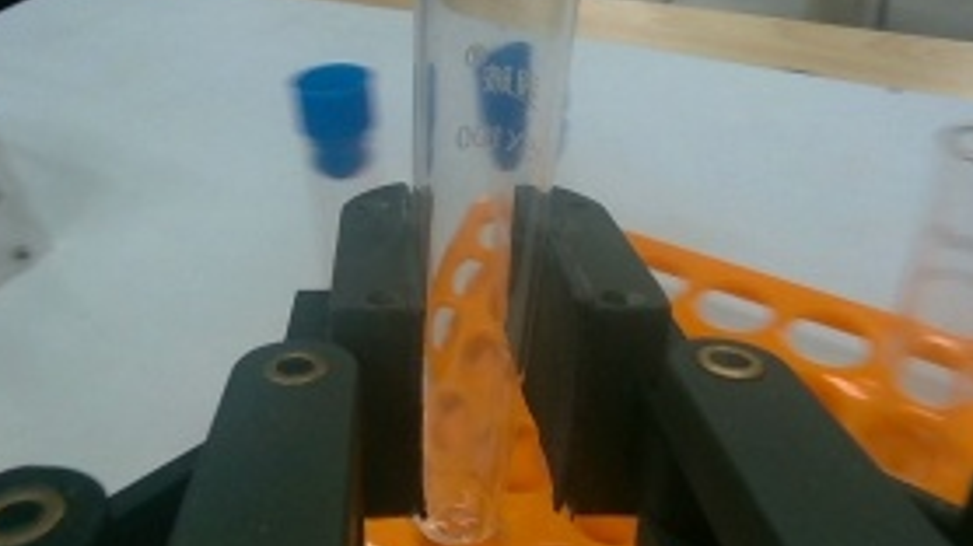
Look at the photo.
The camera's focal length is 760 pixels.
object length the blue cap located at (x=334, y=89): 22 millimetres
